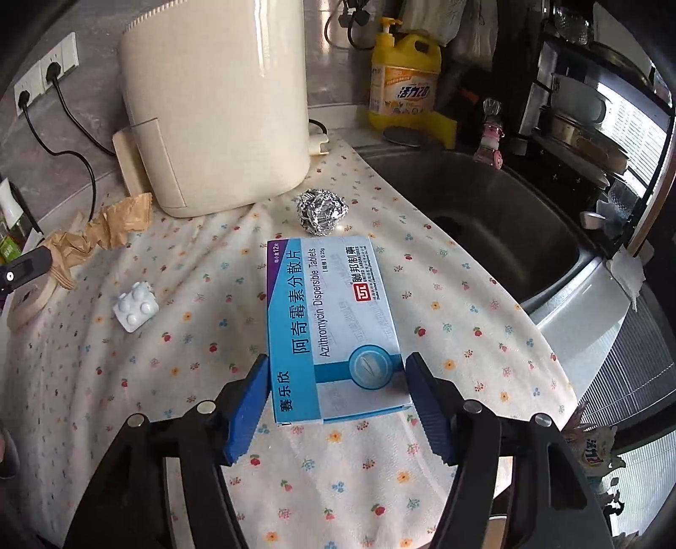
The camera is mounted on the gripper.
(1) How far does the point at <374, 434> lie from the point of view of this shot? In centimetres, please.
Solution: It's roughly 13.9 cm from the lens.
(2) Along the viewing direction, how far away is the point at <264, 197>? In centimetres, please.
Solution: It's roughly 26.7 cm from the lens.
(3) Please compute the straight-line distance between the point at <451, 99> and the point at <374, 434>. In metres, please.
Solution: 0.625 m
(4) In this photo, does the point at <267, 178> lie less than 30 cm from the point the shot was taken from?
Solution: Yes.
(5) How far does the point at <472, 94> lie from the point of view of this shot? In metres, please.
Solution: It's roughly 0.393 m from the lens.
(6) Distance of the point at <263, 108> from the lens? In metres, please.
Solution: That's 0.189 m.
